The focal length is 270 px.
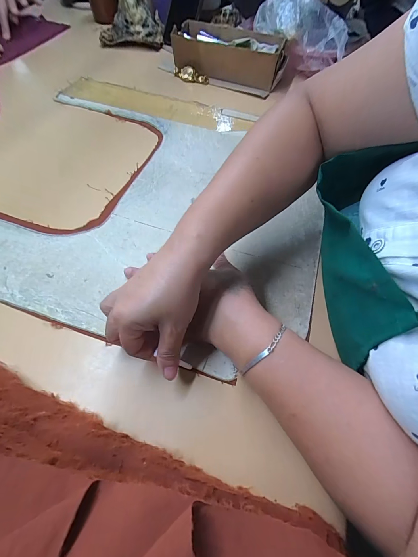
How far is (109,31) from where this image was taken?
0.627 metres

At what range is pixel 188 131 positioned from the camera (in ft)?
1.521

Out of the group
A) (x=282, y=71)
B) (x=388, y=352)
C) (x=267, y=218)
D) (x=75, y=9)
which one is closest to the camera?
(x=388, y=352)

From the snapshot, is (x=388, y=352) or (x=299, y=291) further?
(x=299, y=291)

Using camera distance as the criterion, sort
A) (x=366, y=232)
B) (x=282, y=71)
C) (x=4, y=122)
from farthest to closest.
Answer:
1. (x=282, y=71)
2. (x=4, y=122)
3. (x=366, y=232)

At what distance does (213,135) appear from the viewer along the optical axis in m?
0.460

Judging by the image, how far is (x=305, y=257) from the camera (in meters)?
0.331

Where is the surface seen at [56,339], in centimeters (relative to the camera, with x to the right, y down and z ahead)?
(-15.5, 6.2, 27.3)

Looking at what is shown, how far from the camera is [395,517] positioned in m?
0.162

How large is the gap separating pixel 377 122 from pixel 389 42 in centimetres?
4.9

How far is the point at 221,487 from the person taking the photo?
0.637 feet

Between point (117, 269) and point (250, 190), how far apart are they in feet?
0.596

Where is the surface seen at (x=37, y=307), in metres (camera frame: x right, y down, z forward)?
(-0.184, 0.031, 0.287)

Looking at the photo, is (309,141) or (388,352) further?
(309,141)

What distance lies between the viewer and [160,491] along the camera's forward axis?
122 mm

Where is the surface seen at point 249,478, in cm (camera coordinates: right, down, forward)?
(3.3, 16.4, 21.9)

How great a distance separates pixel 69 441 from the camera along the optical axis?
0.198m

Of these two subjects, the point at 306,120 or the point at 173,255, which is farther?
the point at 306,120

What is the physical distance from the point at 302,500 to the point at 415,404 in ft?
0.395

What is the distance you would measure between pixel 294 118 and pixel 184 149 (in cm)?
24.6

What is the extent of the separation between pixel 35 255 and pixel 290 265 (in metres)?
0.308

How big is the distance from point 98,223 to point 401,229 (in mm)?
324

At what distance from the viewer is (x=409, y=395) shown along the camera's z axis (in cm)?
15.9
